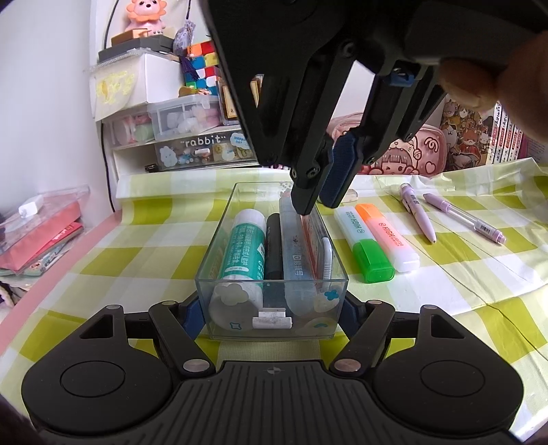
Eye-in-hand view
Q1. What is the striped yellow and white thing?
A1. A tablecloth

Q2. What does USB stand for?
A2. Universal Serial Bus

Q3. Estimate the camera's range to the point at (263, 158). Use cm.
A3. about 9.5 cm

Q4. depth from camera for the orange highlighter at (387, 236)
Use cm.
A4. about 20.5 cm

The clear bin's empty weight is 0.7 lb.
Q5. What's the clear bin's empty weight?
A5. 0.7 lb

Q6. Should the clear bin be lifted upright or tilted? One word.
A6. Upright

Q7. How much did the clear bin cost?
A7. Can't tell from the photo

